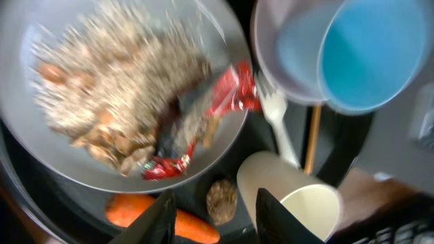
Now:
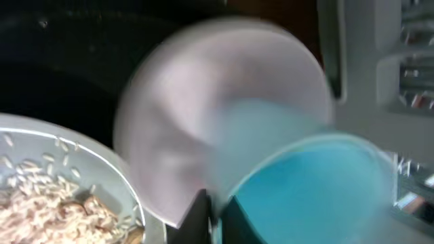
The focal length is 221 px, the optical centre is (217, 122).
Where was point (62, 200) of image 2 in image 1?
[189, 55]
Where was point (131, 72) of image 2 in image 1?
out of view
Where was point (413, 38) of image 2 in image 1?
out of view
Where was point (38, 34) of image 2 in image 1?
out of view
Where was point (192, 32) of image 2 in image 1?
out of view
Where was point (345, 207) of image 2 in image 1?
[403, 83]
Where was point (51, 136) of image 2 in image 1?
[199, 3]
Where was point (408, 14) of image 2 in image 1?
out of view
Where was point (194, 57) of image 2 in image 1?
out of view
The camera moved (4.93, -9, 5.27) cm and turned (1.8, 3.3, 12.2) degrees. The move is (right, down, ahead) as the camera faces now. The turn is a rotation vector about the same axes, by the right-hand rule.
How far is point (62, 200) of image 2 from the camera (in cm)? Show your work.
Same point in image 1: (189, 55)
Lens distortion: small
Without the rotation = (189, 55) rotated by (-1.8, -3.3, -12.2) degrees = (163, 71)
Parallax in y = 71 − 200 = -129 px
Pixels from centre = 71 − 122 = -51 px
Depth = (focal length × move down − pixels from centre × move ahead) ÷ parallax = (221 × (-9) − (-51) × 5.27) ÷ (-129) = (-1989 − (-268.77)) ÷ (-129) = -1720.23 ÷ (-129) = 13.3 cm
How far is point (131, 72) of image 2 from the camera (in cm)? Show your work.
Same point in image 1: out of view, so can't triangulate
Estimated depth ≈ 13.9 cm
